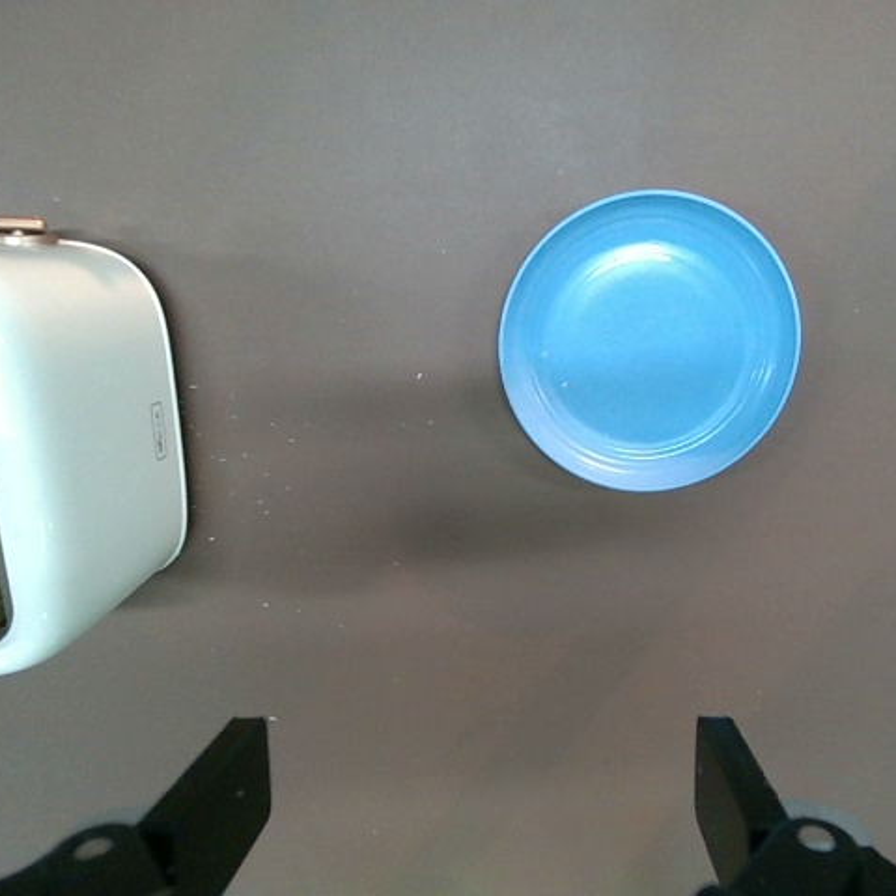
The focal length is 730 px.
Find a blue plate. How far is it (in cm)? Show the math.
Location: (650, 335)
Edge pixels: (649, 191), (649, 490)
Span in pixels = 490 - 191 = 299 px
True span: about 19.7 cm
Depth = focal length * true span / span in pixels = 730 * 19.7 / 299 = 48.1 cm
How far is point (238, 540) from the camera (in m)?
0.532
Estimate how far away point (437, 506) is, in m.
0.528
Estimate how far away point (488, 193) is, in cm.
46.9
